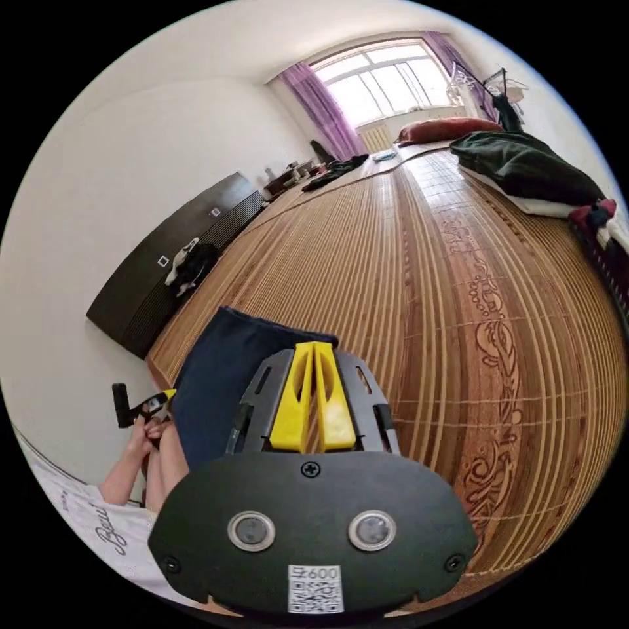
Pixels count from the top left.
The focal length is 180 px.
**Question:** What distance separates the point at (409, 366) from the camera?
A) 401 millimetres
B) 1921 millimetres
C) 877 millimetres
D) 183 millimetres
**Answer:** D)

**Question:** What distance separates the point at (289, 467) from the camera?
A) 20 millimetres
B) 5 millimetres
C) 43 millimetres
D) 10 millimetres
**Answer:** C)

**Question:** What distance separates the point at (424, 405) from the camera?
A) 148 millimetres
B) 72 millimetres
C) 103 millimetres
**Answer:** A)

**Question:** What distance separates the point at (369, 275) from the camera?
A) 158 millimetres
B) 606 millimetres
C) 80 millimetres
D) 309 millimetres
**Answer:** D)

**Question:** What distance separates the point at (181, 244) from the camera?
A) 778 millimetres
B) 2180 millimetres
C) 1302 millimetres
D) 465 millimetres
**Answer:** C)

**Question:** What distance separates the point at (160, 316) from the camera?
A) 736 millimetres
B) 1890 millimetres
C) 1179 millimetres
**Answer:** C)

